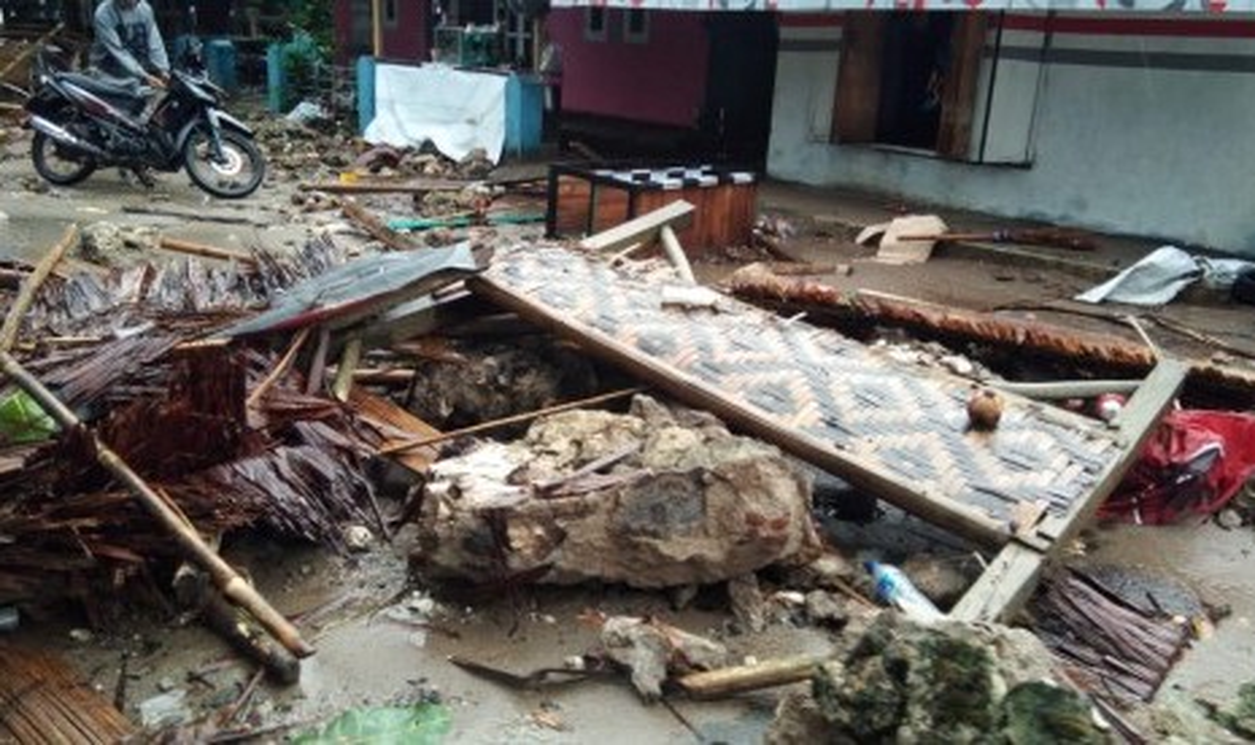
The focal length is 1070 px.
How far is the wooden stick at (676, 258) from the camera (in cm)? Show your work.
Edge pixels: (663, 226), (692, 284)
Actual size ≈ 39.8 cm
Apparent size = √((692 − 663)² + (284 − 226)²) = 65 px
Depth = focal length × actual size ÷ apparent size = 1070 × 39.8 ÷ 65 = 655.2 cm
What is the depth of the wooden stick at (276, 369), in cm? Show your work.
Edge pixels: (309, 329), (247, 408)
Actual size ≈ 41.3 cm
Apparent size = √((309 − 247)² + (408 − 329)²) = 100 px
Depth = focal length × actual size ÷ apparent size = 1070 × 41.3 ÷ 100 = 441.9 cm
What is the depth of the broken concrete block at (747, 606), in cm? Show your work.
Edge pixels: (739, 576), (757, 632)
Actual size ≈ 20.0 cm
Apparent size = √((757 − 739)² + (632 − 576)²) = 59 px
Depth = focal length × actual size ÷ apparent size = 1070 × 20.0 ÷ 59 = 362.7 cm
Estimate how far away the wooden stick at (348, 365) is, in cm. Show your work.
Edge pixels: (356, 335), (339, 401)
Actual size ≈ 29.8 cm
Apparent size = √((356 − 339)² + (401 − 335)²) = 68 px
Depth = focal length × actual size ÷ apparent size = 1070 × 29.8 ÷ 68 = 468.9 cm
